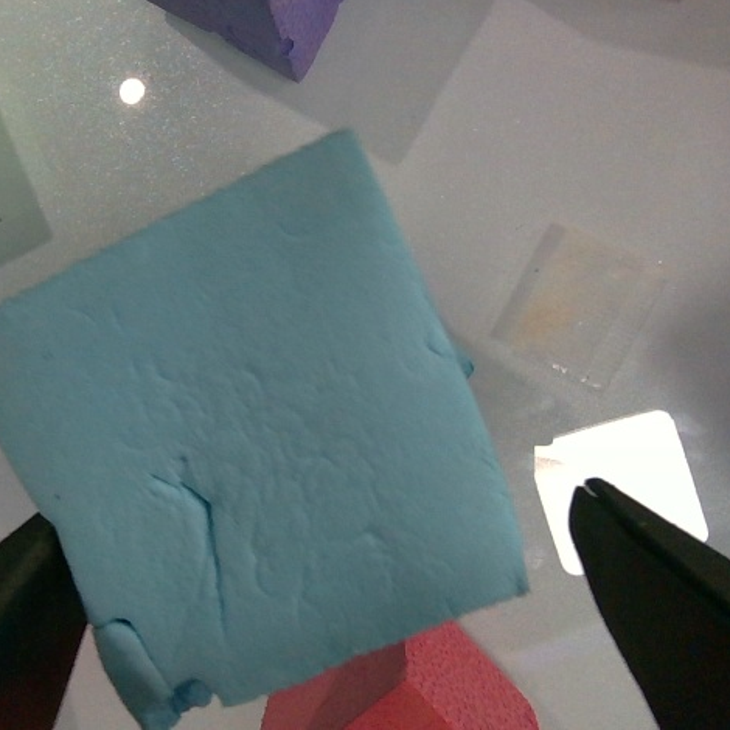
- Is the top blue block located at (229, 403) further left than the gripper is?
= Yes.
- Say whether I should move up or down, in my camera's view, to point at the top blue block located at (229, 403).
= up
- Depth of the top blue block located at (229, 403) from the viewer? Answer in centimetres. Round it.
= 8
